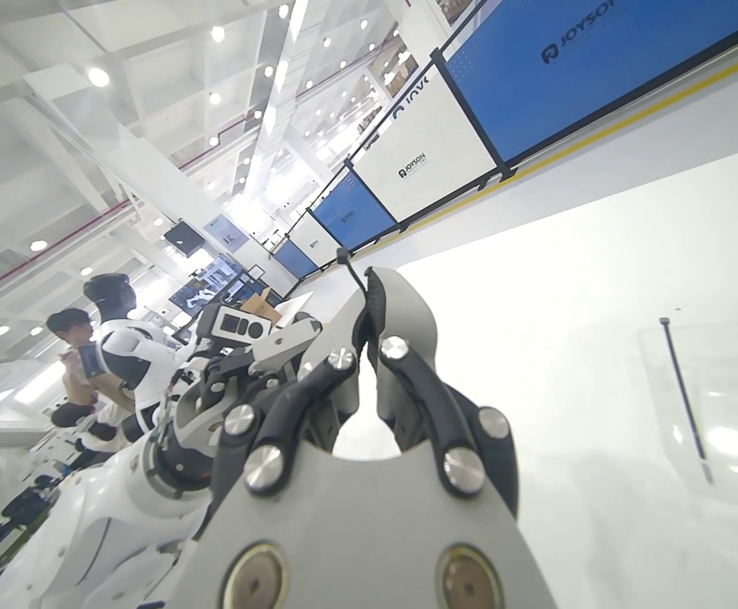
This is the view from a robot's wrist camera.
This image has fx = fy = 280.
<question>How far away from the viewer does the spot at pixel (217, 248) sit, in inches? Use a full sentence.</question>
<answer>The spot at pixel (217, 248) sits 194.2 in from the camera.</answer>
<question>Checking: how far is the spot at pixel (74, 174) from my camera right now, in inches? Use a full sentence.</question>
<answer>The range from the camera to the spot at pixel (74, 174) is 198.1 in.</answer>
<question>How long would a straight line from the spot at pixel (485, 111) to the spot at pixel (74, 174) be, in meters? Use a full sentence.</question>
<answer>Between the spot at pixel (485, 111) and the spot at pixel (74, 174), the distance is 7.507 m.</answer>
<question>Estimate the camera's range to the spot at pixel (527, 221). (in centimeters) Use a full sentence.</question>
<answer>From the lens, the spot at pixel (527, 221) is about 155.9 cm away.</answer>
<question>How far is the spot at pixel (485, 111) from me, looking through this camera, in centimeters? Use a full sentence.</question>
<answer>The camera is separated from the spot at pixel (485, 111) by 200.5 cm.</answer>
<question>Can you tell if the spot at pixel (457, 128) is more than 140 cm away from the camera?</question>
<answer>yes</answer>
